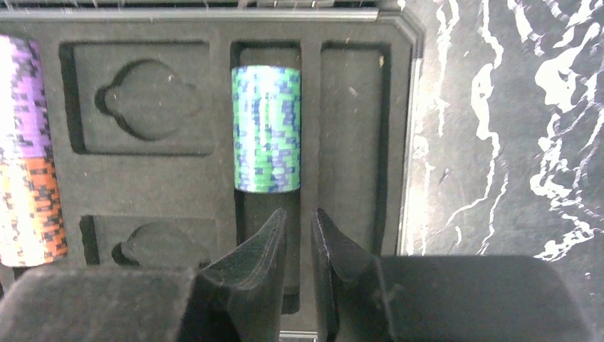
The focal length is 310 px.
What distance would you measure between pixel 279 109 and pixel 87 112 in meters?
0.130

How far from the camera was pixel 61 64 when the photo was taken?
182 millimetres

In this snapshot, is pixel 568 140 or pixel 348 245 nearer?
pixel 348 245

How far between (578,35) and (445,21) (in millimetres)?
93

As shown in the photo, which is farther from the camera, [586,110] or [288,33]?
[586,110]

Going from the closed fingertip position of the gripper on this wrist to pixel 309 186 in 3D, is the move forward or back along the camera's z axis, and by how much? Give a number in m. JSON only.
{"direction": "forward", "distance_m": 0.039}

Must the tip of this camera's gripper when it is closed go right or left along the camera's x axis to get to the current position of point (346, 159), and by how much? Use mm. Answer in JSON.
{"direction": "right", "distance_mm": 37}

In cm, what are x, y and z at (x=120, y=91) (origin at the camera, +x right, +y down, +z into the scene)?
(-12.0, -5.5, 20.3)

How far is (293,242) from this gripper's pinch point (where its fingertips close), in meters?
0.070

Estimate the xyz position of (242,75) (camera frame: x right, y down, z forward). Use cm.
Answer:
(-3.2, -5.3, 16.5)

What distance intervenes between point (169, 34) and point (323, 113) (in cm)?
10.2

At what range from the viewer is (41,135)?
18.4cm

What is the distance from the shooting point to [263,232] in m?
0.109

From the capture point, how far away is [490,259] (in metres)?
0.035

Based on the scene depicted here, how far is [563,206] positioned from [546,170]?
3.3 centimetres

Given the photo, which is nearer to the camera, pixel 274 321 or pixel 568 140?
pixel 274 321

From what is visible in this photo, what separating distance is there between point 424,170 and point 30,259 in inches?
10.76

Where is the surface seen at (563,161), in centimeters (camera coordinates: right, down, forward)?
(19.8, -1.0, 23.2)

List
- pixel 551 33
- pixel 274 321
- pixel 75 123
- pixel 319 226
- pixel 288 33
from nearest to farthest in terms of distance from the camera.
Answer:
1. pixel 274 321
2. pixel 319 226
3. pixel 288 33
4. pixel 75 123
5. pixel 551 33

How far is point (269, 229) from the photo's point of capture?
11.2 centimetres

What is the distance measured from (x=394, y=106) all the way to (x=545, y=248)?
18.5cm

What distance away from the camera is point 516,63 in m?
0.220

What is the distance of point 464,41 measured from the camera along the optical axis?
8.59 inches

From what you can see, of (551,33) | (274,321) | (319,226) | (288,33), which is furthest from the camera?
(551,33)

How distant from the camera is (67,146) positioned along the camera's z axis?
190mm

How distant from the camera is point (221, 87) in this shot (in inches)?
7.07

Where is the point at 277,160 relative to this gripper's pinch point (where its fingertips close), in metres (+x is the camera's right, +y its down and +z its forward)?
(-0.006, -0.025, 0.020)
